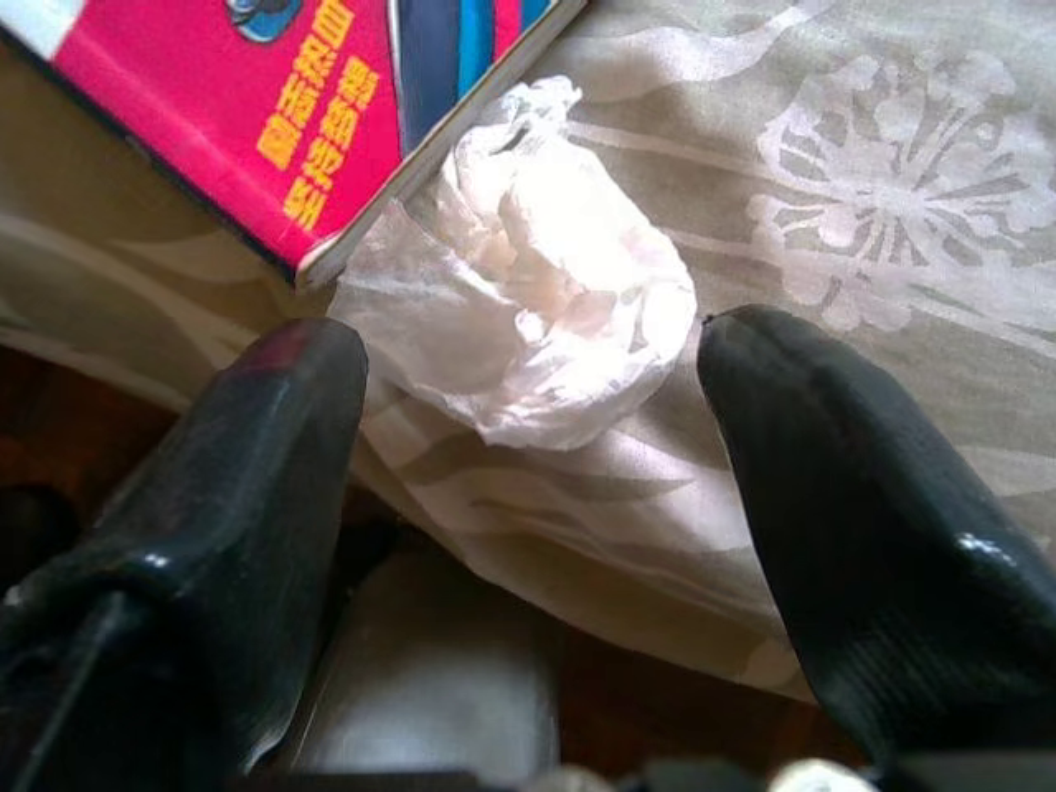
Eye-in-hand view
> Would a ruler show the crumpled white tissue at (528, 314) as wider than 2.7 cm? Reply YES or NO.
YES.
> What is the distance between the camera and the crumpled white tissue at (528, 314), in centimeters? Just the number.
11.1
